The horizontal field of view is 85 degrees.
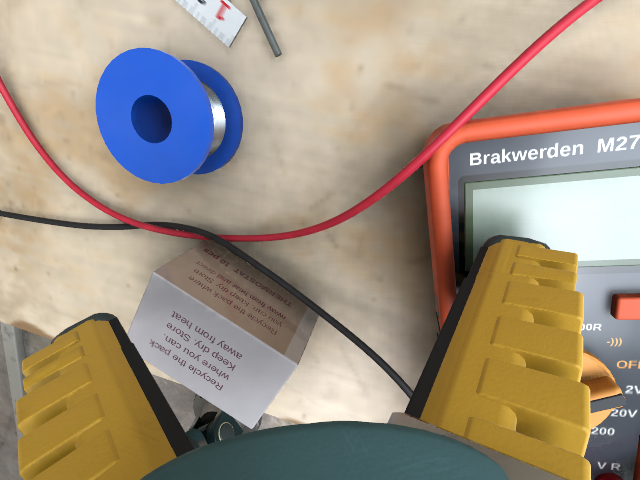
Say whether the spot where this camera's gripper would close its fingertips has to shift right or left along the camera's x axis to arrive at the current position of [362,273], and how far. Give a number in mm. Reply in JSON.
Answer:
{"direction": "right", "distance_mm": 25}

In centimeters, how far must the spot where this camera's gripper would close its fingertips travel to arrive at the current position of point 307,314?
5.7

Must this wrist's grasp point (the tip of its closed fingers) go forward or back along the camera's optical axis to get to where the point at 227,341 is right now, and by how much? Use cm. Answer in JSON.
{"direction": "forward", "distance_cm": 2.8}

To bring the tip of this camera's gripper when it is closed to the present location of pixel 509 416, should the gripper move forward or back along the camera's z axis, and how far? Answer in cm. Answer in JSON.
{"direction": "back", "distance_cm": 5.9}

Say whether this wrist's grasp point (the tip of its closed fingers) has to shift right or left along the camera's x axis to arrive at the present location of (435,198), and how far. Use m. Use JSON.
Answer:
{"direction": "right", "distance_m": 0.043}

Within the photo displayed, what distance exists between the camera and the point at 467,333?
0.074 meters

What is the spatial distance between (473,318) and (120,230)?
187mm

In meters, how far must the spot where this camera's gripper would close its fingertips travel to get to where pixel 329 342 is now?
0.078

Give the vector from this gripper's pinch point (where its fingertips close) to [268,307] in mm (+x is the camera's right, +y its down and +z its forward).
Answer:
(-19, 7, 45)

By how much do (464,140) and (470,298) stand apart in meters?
0.051

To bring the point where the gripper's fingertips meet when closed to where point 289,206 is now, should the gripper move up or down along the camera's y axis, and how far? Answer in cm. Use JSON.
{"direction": "up", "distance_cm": 4.0}

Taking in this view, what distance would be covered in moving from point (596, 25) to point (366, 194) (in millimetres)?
100

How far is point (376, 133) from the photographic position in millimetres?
149

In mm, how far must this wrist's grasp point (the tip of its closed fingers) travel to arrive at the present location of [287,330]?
43

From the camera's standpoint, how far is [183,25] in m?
0.152

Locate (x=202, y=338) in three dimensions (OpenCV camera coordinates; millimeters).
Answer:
(-49, 41, 147)

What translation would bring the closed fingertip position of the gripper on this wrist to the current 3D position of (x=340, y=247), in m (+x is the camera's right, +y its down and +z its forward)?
(0.015, -0.020, 0.053)

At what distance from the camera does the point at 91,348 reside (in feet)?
0.302

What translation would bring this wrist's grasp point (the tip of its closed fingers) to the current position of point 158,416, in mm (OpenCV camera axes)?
(-28, 12, -44)

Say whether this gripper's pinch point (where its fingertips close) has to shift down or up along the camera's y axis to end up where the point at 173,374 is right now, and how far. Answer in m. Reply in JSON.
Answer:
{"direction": "down", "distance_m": 0.036}
